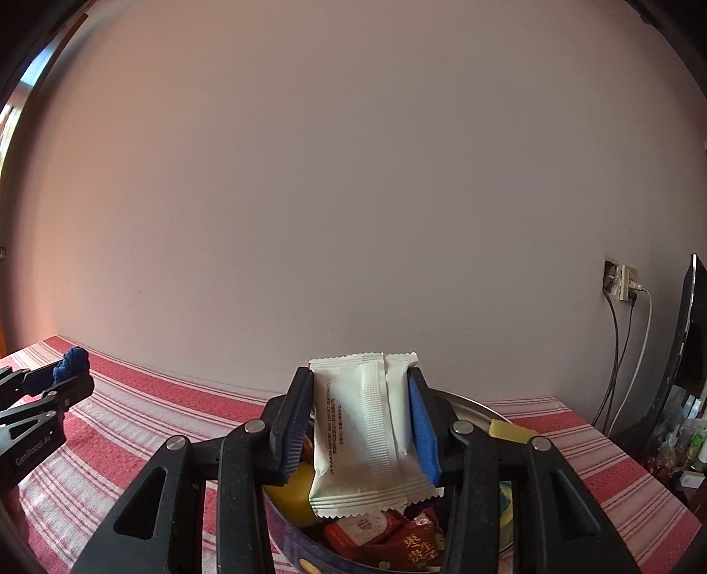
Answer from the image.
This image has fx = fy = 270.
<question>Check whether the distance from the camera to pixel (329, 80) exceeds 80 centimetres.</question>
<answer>no</answer>
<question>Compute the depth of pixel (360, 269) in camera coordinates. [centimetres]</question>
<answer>37.3 centimetres</answer>
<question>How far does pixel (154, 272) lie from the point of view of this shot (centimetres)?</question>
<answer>35.8 centimetres</answer>
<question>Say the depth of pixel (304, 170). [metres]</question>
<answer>0.343 metres</answer>
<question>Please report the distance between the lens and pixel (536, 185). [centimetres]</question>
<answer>36.1 centimetres</answer>
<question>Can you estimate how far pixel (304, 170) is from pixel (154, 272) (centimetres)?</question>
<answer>29.2 centimetres</answer>
